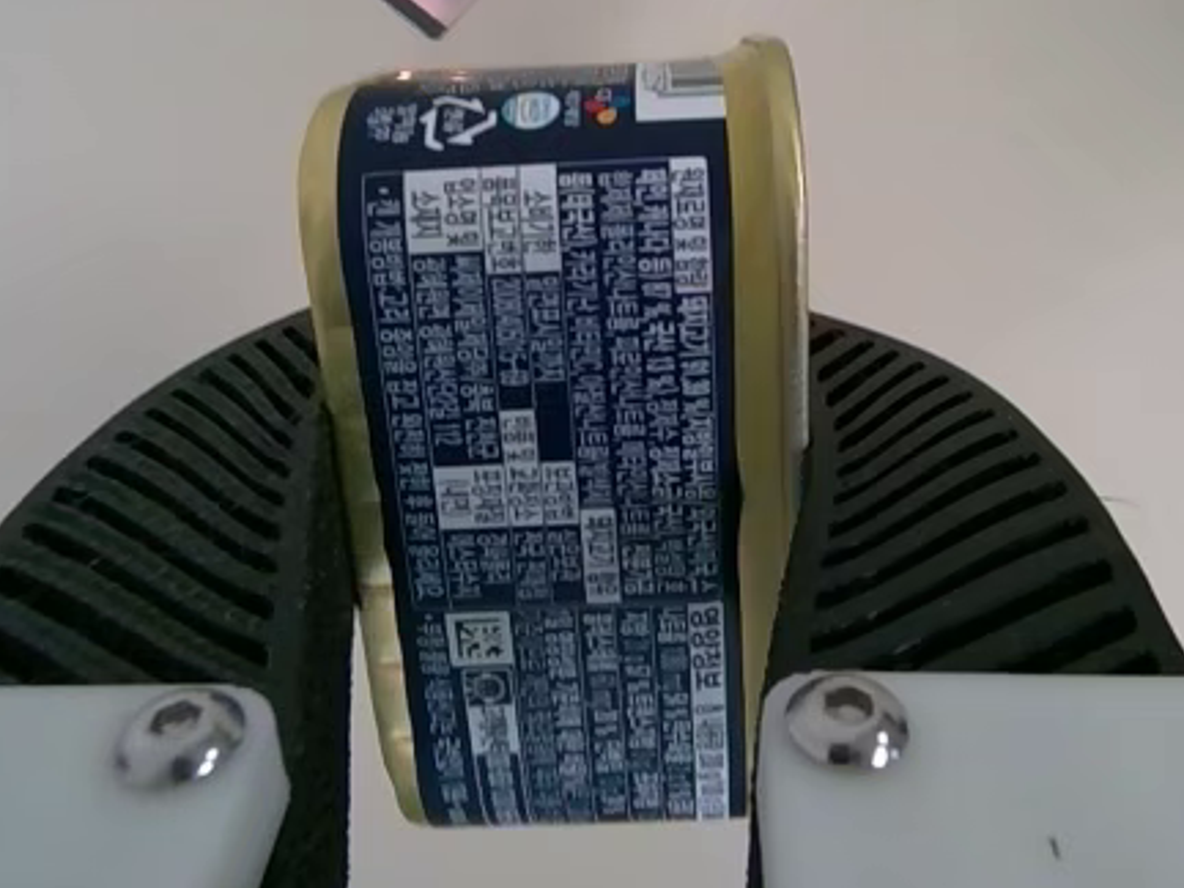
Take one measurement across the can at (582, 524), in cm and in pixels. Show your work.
Actual size ~ 8.4 cm
Edge pixels: (540, 70), (610, 817)
Size in the image = sqrt((610 - 540)**2 + (817 - 70)**2) = 750 px
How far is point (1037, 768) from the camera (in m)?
0.064
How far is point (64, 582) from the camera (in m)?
0.084
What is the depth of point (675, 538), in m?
0.112
